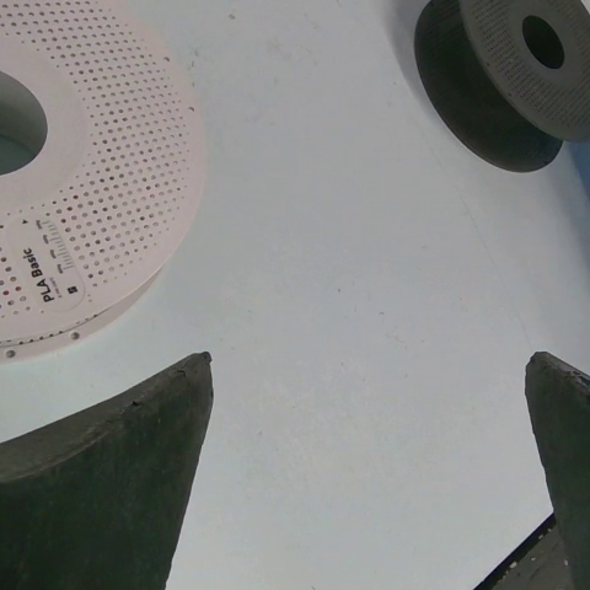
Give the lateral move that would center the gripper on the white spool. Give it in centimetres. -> left 15.3cm
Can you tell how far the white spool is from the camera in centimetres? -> 22.1cm
